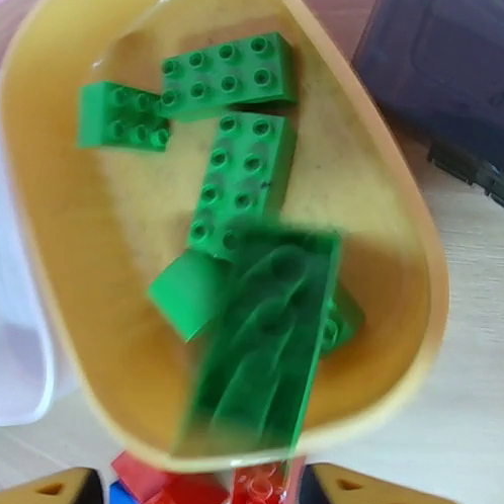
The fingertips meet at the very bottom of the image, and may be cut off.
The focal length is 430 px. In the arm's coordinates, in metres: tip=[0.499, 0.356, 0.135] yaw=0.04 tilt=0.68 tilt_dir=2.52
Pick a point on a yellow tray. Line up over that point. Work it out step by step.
Yellow tray: at (428, 292)
Where the gripper would land: (331, 370)
Error right in the picture ≈ 0.043 m
Error up in the picture ≈ 0.041 m
Picture right, in the arm's axes = (cos(yaw), sin(yaw)) = (cos(0.04), sin(0.04)) = (0.999, 0.040)
Picture up, in the arm's axes = (-sin(yaw), cos(yaw)) = (-0.040, 0.999)
Move = error right × picture right + error up × picture up = 0.043 × (0.999, 0.040) + 0.041 × (-0.040, 0.999) = (0.041, 0.043) m
Target = tip + move = (0.499, 0.356) + (0.041, 0.043) = (0.540, 0.399) m
Distance to move = √(0.041² + 0.043²) = 0.059 m
Lined up before the move (within 0.02 m)? 0.059 ≥ 0.02, so no
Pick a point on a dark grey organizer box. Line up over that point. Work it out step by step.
Dark grey organizer box: at (486, 60)
Where the gripper would land: (331, 370)
Error right in the picture ≈ 0.068 m
Error up in the picture ≈ 0.112 m
Picture right, in the arm's axes = (cos(yaw), sin(yaw)) = (cos(0.04), sin(0.04)) = (0.999, 0.040)
Picture up, in the arm's axes = (-sin(yaw), cos(yaw)) = (-0.040, 0.999)
Move = error right × picture right + error up × picture up = 0.068 × (0.999, 0.040) + 0.112 × (-0.040, 0.999) = (0.063, 0.115) m
Target = tip + move = (0.499, 0.356) + (0.063, 0.115) = (0.562, 0.471) m
Distance to move = √(0.063² + 0.115²) = 0.131 m
Lined up before the move (within 0.02 m)? 0.131 ≥ 0.02, so no
